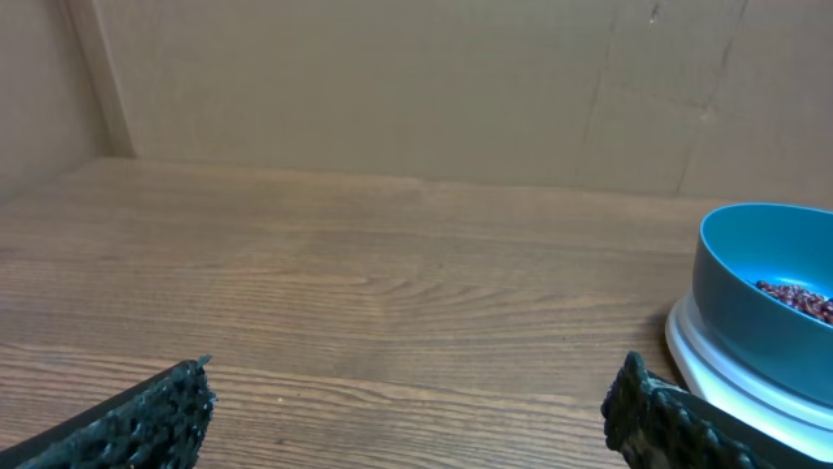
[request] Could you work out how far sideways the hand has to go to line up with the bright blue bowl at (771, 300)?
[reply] right 7.6in
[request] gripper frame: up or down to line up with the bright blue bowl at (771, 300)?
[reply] down
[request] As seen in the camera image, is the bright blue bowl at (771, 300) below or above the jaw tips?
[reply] above
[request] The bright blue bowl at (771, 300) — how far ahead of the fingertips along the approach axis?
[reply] 4.7in
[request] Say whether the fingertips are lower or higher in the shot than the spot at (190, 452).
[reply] higher
